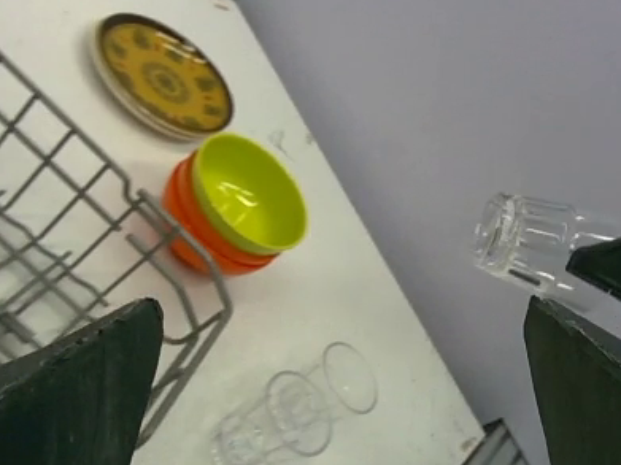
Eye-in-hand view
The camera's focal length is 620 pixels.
**With x increasing rightward, is the step dx from the image centre to the dish rack at x=3, y=232 positive?**
no

**If a crop mistakenly cut the part of the dish rack at x=3, y=232 out of the photo, which half was removed, right or left?**
left

